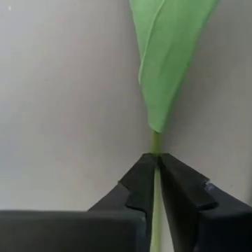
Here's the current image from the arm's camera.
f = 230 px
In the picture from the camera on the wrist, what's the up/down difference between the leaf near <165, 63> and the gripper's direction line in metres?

Target offset 0.048m up.

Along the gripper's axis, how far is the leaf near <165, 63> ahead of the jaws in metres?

0.005m forward.

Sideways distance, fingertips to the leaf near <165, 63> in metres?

Close to 0.003m to the right.

